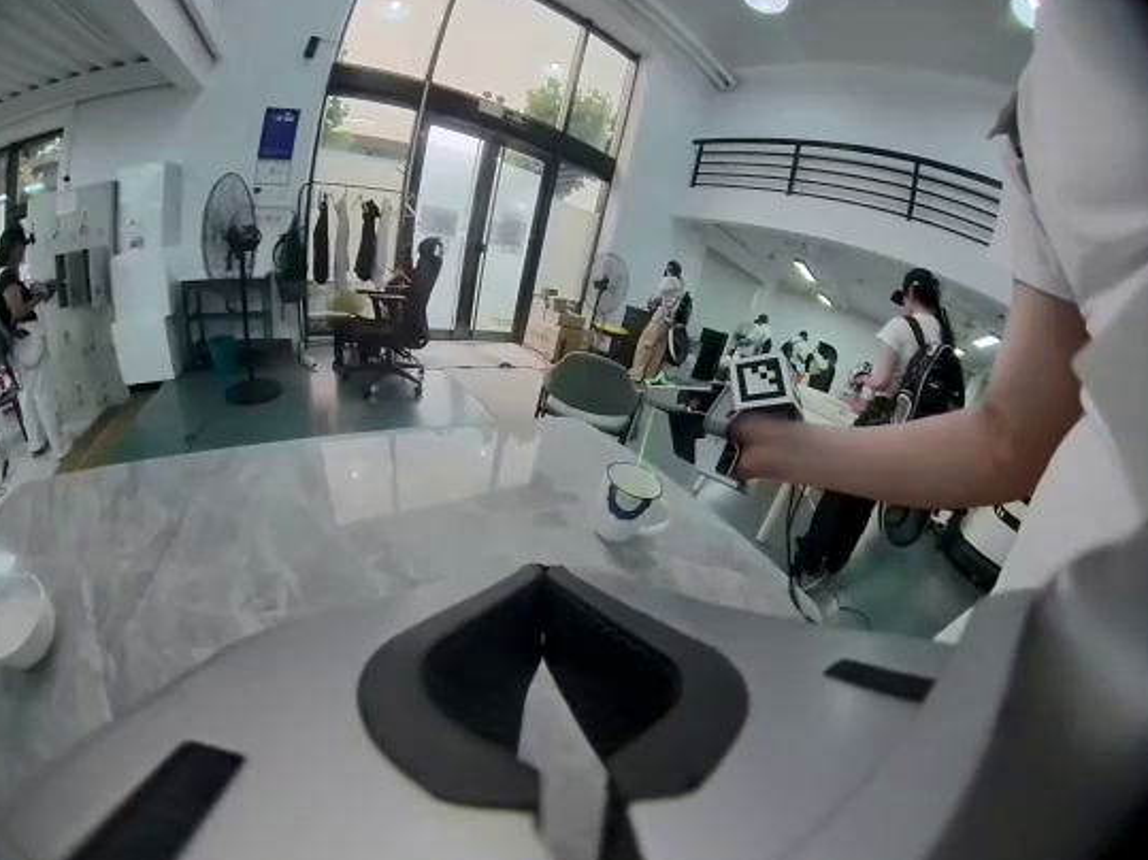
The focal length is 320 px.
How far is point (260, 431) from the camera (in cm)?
152.2
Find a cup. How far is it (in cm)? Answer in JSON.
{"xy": [629, 507], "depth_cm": 38.0}
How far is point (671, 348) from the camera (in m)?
3.88
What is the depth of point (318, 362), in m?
2.50
